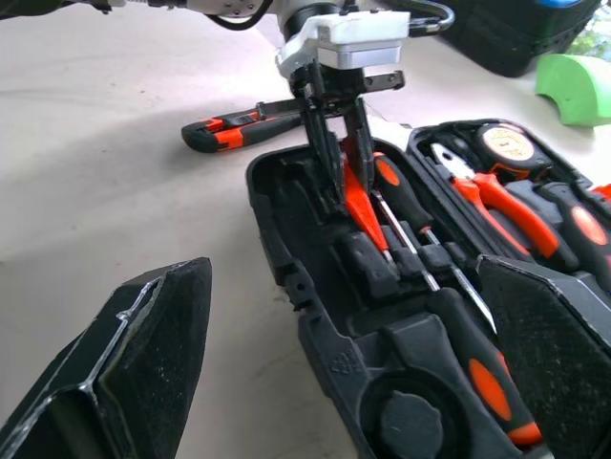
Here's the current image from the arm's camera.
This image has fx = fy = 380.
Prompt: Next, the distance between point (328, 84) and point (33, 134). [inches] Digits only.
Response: 10.1

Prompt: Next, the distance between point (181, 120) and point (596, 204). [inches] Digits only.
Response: 14.3

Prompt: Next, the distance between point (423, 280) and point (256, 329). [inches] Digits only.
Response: 4.5

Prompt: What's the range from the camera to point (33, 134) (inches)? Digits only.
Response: 12.5

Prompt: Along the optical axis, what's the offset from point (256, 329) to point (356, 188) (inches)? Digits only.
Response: 1.9

